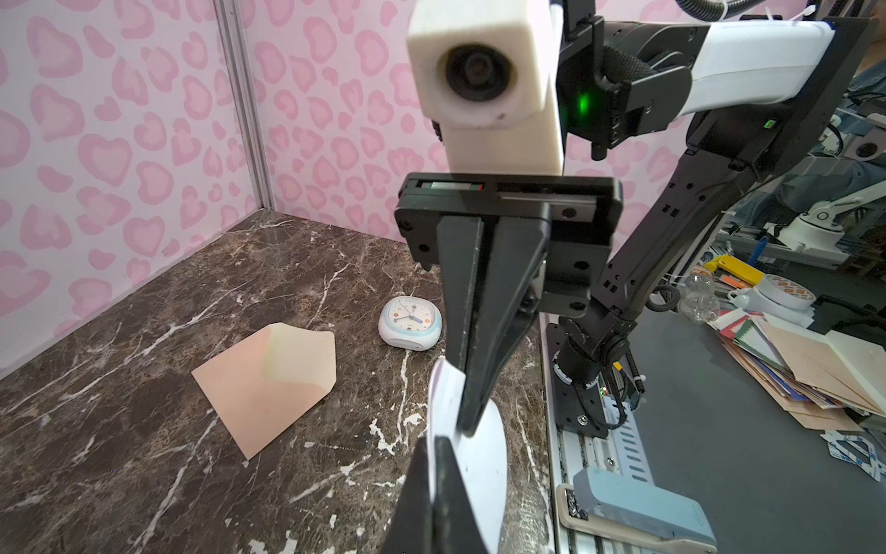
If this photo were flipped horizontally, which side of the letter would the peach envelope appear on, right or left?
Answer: Right.
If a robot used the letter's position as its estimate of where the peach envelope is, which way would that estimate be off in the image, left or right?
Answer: Right.
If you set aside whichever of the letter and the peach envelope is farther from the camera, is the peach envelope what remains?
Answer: No.
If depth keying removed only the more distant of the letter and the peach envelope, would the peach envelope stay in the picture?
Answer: No.
